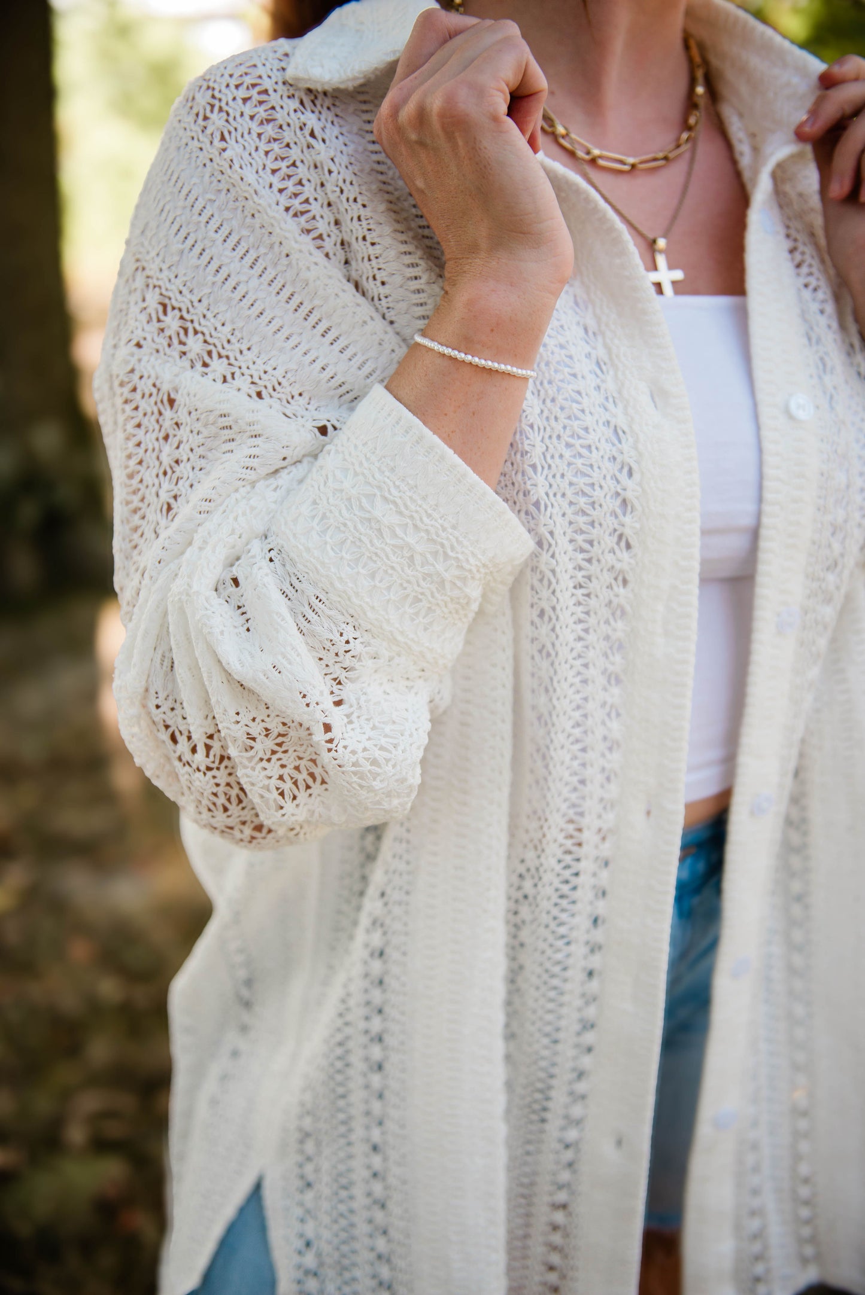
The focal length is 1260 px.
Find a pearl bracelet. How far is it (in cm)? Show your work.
Pixel: (473, 359)
Edges: (414, 338), (534, 377)
Apparent size = √((534 − 414)² + (377 − 338)²) = 126 px
Actual size ≈ 5.7 cm
Depth = focal length × actual size ÷ apparent size = 1260 × 5.7 ÷ 126 = 57.0 cm
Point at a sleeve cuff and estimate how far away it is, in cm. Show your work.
Pixel: (402, 529)
Edges: (332, 443), (472, 616)
Apparent size = √((472 − 332)² + (616 − 443)²) = 223 px
Actual size ≈ 10.1 cm
Depth = focal length × actual size ÷ apparent size = 1260 × 10.1 ÷ 223 = 57.1 cm
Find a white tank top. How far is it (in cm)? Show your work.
Pixel: (721, 522)
Edges: (718, 296), (721, 790)
Apparent size = √((721 − 718)² + (790 − 296)²) = 494 px
Actual size ≈ 26.7 cm
Depth = focal length × actual size ÷ apparent size = 1260 × 26.7 ÷ 494 = 68.1 cm
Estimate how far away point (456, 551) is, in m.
0.572
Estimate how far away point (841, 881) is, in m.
0.755
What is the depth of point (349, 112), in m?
0.628
